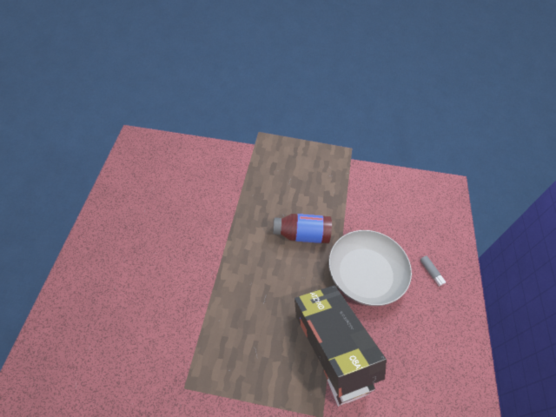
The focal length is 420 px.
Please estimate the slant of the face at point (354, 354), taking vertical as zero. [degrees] 65
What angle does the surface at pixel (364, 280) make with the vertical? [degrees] 90
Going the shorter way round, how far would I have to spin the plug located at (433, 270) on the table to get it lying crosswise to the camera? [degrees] 65
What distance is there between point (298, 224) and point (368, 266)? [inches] 6
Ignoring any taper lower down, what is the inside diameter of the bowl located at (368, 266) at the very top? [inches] 5
